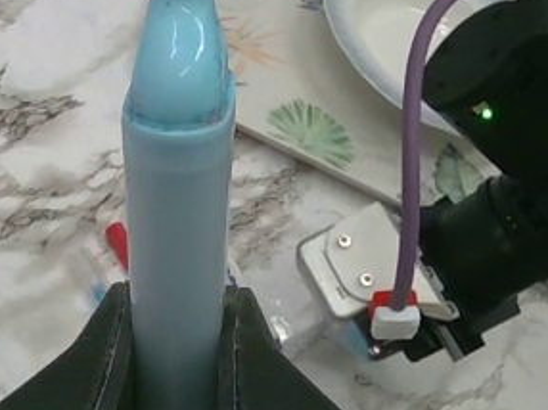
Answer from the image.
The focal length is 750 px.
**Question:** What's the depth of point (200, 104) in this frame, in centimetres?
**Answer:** 9 centimetres.

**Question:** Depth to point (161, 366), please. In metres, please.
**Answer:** 0.11 metres.

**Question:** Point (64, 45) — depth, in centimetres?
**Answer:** 53 centimetres.

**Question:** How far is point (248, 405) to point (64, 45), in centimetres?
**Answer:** 49 centimetres.

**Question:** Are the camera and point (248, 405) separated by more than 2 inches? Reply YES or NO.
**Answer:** YES.

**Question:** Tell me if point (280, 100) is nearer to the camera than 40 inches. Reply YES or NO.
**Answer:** YES.

